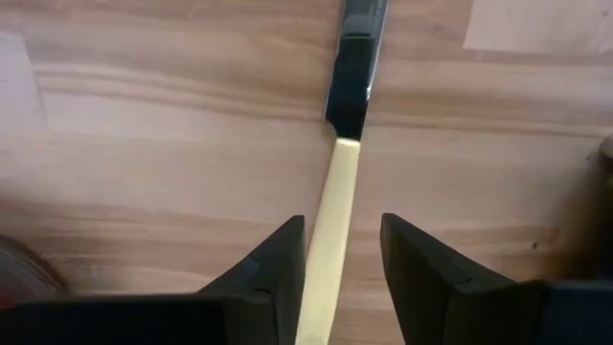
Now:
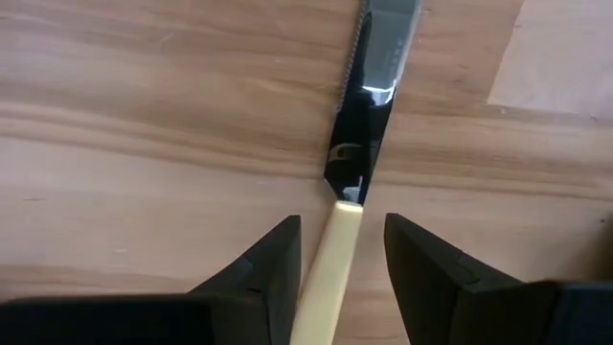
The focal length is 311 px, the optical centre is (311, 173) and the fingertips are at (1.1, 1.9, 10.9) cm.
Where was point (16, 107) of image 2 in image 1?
[92, 70]
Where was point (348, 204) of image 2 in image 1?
[347, 140]
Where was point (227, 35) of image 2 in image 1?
[244, 1]
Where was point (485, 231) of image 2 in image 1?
[475, 169]
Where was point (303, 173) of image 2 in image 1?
[308, 116]
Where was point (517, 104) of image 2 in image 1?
[491, 47]
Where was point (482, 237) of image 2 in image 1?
[473, 175]
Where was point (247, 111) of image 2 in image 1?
[261, 64]
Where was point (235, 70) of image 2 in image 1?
[250, 29]
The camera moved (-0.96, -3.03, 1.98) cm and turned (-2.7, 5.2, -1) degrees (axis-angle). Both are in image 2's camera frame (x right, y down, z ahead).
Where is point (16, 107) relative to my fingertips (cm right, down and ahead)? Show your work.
Match in image 1: (92, 70)
Lens distortion: small
Corrected for the turn = (92, 70) rotated by (2.7, -5.2, 1) degrees = (44, 41)
Parallax in y = 41 − 107 = -66 px
Pixels from centre = 41 − 173 = -132 px
Depth = (focal length × move down − pixels from centre × move ahead) / parallax = (311 × (-3.03) − (-132) × 1.98) / (-66) = (-942.33 − (-261.36)) / (-66) = -680.97 / (-66) = 10.3 cm
Right of the camera = (x − centre x) × depth / focal length = (16 − 311) × 10.3 / 311 = -9.8 cm
Down from the camera = (y − centre y) × depth / focal length = (107 − 173) × 10.3 / 311 = -2.2 cm
From the fingertips = (right, down, depth) − fingertips = (-9.8, -2.2, 10.3) − (1.1, 1.9, 10.9) = (-10.9, -4.1, -0.6) cm
If I closed now, would that point be between the fingertips? no
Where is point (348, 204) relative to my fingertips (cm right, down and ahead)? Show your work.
Match in image 1: (347, 140)
Lens distortion: small
Corrected for the turn = (347, 140) rotated by (2.7, -5.2, 1) degrees = (319, 126)
Parallax in y = 126 − 204 = -78 px
Pixels from centre = 126 − 173 = -47 px
Depth = (focal length × move down − pixels from centre × move ahead) / parallax = (311 × (-3.03) − (-47) × 1.98) / (-78) = (-942.33 − (-93.06)) / (-78) = -849.27 / (-78) = 10.9 cm
Right of the camera = (x − centre x) × depth / focal length = (348 − 311) × 10.9 / 311 = 1.3 cm
Down from the camera = (y − centre y) × depth / focal length = (204 − 173) × 10.9 / 311 = 1.1 cm
From the fingertips = (right, down, depth) − fingertips = (1.3, 1.1, 10.9) − (1.1, 1.9, 10.9) = (0.2, -0.8, 0.0) cm
If I closed now, would that point be between the fingertips? yes
